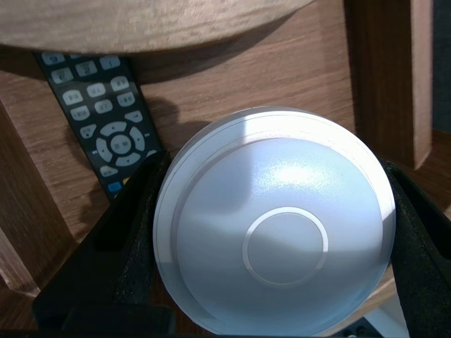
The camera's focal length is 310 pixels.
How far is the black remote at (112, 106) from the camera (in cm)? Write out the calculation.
Actual size ≈ 4.8 cm
Edges: (71, 128), (140, 92)
Size in pixels = sqrt((140 - 71)^2 + (128 - 92)^2) = 78 px
Depth = focal length * actual size / size in pixels = 310 * 4.8 / 78 = 19.1 cm
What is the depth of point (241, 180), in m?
0.083
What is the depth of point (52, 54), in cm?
17.5
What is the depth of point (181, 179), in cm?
8.5
